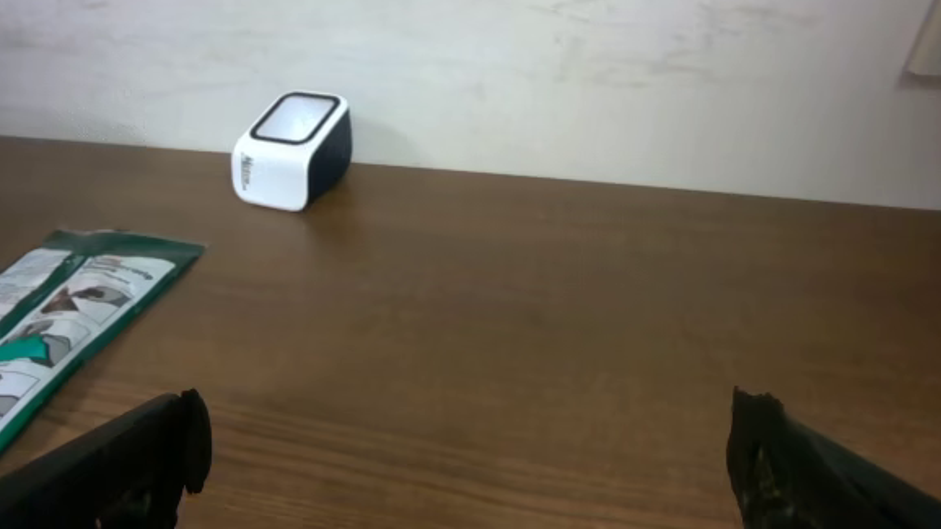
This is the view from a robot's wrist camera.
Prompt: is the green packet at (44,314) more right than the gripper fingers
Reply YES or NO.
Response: NO

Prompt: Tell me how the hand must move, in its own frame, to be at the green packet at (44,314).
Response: 279 mm left; 126 mm down; 226 mm forward

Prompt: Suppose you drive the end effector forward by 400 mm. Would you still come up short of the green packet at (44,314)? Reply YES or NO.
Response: NO

